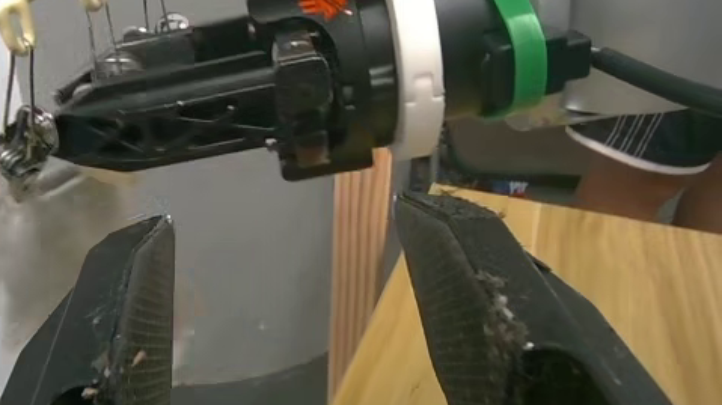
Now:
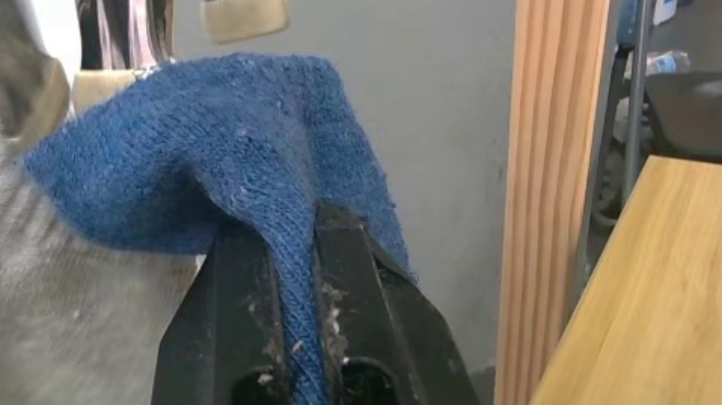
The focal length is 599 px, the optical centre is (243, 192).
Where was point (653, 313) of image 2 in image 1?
hidden
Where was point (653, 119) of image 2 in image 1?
[448, 137]
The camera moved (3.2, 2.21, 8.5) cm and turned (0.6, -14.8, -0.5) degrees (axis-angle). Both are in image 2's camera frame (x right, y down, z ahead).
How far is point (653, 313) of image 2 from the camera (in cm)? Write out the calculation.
Same point in image 1: hidden, so can't triangulate
Depth by eye ≈ 29.6 cm
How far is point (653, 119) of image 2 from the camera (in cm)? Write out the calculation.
Same point in image 1: (448, 137)
Lens distortion: small
With the camera's turn undone = (448, 137) rotated by (-0.6, 14.8, 0.5) degrees = (643, 139)
Disparity in y = 139 - 119 = 20 px
Pixels from centre = 139 - 192 = -53 px
Depth = (focal length * move down - pixels from centre * move ahead) / disparity = (599 * 2.21 - (-53) * 8.5) / 20 = (1323.79 - (-450.5)) / 20 = 1774.29 / 20 = 88.7 cm
